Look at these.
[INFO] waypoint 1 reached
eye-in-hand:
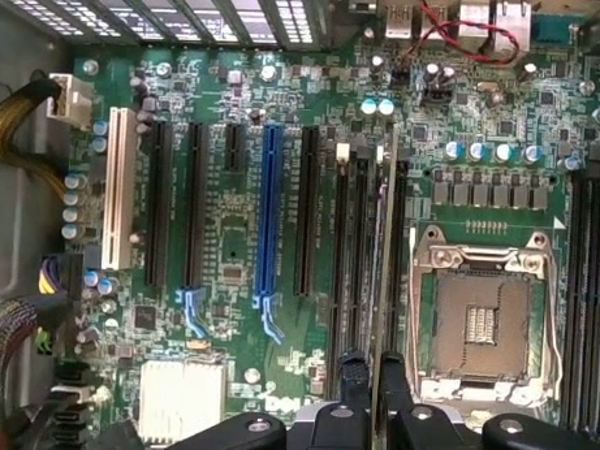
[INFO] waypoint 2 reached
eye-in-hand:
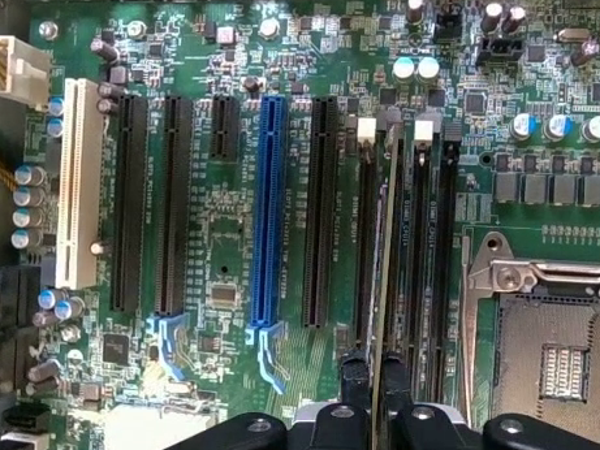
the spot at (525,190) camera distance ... 0.18 meters.
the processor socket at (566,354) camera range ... 0.18 meters.
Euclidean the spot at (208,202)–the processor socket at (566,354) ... 0.15 meters.
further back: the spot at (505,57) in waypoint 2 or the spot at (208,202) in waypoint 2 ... The spot at (208,202) in waypoint 2.
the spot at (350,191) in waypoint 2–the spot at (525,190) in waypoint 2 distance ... 0.07 meters.
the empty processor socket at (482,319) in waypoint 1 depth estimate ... 0.26 meters.
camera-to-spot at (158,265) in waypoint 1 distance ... 0.28 meters.
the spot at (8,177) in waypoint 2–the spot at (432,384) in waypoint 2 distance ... 0.20 meters.
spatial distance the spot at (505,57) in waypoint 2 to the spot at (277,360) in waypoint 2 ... 0.15 meters.
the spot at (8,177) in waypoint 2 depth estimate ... 0.23 meters.
